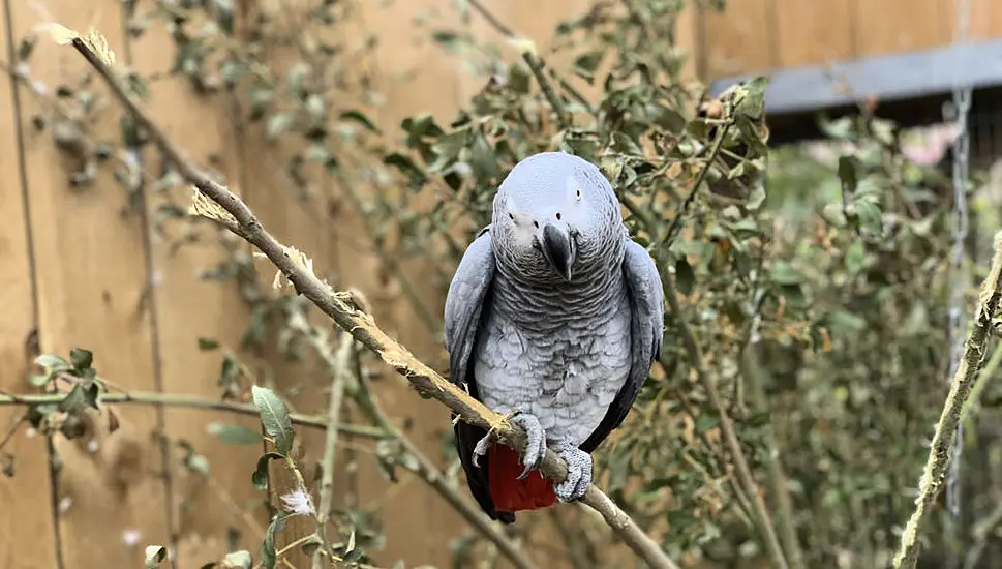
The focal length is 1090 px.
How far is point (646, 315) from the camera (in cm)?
73.5
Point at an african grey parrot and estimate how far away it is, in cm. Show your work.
Location: (550, 329)
Endpoints: (513, 521), (572, 155)
Span in pixels = √((572 - 513)² + (521 - 155)²) = 371 px
Real span ≈ 25.0 cm
Depth = focal length × real span / span in pixels = 1090 × 25.0 / 371 = 73.5 cm
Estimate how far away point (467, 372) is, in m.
0.78
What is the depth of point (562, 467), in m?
0.72
